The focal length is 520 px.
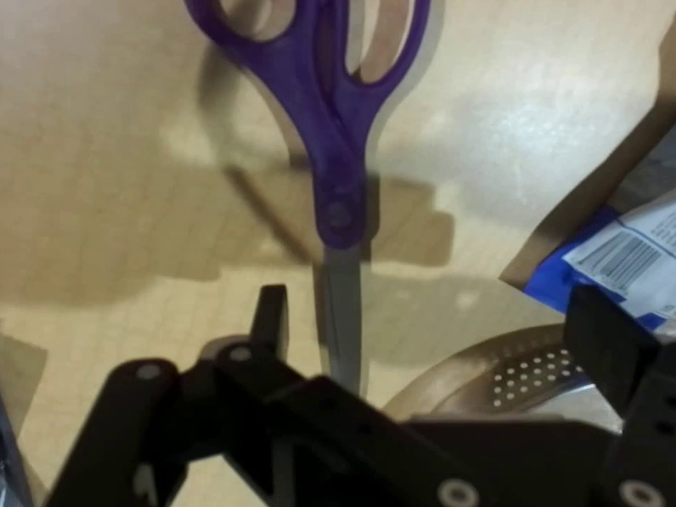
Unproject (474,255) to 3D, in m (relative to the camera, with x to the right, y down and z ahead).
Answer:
(0.055, 0.001, 0.208)

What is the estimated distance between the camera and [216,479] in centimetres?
23.2

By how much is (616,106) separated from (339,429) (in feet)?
0.562

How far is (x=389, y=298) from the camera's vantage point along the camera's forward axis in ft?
0.690

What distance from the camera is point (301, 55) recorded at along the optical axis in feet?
0.546

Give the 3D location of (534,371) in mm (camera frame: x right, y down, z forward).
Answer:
(80, 48, 212)

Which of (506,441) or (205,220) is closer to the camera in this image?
(506,441)

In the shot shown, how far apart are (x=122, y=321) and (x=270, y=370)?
11.2 centimetres

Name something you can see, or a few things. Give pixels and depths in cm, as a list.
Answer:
- scissors [336,170]: 18.2 cm

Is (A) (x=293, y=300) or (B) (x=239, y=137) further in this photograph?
(A) (x=293, y=300)

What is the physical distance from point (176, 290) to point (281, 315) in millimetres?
76

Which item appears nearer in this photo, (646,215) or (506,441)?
(506,441)

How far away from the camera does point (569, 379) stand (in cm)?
20.2

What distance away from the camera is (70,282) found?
7.46 inches

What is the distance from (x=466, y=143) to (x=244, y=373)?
0.410 ft

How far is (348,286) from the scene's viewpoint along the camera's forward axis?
205mm

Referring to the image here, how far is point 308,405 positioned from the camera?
9.0 cm

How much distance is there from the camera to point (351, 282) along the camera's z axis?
204 mm
